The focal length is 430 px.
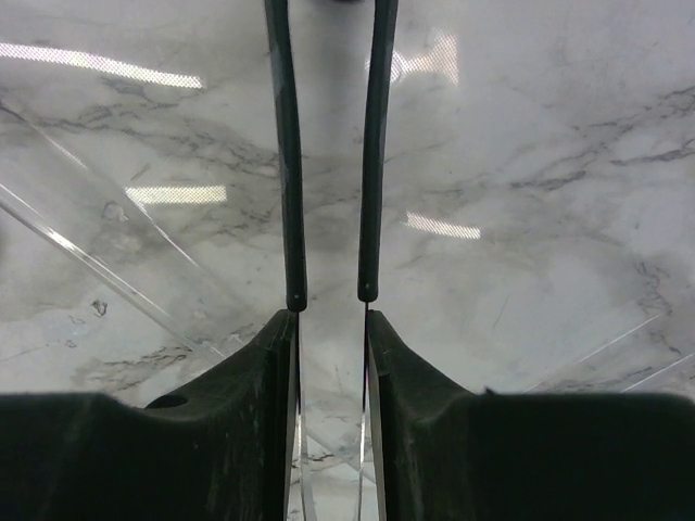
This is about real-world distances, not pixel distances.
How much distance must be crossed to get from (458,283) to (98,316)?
0.157 metres

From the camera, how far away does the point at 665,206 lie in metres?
0.178

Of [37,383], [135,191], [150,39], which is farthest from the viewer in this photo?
[37,383]

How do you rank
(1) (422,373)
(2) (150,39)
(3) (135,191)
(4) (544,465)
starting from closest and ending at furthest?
1. (4) (544,465)
2. (1) (422,373)
3. (2) (150,39)
4. (3) (135,191)

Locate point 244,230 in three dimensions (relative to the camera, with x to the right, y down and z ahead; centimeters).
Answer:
(-4.2, -1.3, 16.8)

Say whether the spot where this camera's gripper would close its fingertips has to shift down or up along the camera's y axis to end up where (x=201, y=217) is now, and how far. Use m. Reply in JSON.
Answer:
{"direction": "up", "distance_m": 0.037}

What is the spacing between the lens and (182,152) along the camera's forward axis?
0.499 feet

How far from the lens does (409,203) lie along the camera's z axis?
168mm

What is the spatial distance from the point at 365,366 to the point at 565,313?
0.321 feet

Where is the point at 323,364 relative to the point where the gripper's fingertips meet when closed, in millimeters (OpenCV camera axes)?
(-7, 29, 54)

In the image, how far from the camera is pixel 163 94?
0.467ft

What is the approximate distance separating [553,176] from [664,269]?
7.8cm

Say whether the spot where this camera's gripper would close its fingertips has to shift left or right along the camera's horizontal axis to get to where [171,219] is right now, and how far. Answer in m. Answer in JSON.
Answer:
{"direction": "left", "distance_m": 0.063}

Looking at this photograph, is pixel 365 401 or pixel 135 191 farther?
pixel 365 401

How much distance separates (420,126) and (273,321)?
0.087 metres

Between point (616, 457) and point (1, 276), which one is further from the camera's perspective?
point (1, 276)

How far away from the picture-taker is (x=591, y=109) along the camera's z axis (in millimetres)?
156

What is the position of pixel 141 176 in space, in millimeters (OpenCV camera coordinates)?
(-76, -32, 155)

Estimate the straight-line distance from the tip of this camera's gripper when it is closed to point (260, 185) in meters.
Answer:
0.058

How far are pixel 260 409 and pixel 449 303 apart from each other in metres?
0.128

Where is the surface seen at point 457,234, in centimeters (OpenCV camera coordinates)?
(4.4, -1.2, 17.6)

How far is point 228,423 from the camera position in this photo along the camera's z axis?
0.200 ft

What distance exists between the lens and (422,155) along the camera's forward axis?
0.523ft

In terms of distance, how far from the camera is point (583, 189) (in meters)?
0.171

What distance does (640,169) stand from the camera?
0.169 meters

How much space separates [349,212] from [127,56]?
91 millimetres

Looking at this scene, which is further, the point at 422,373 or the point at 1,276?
the point at 1,276
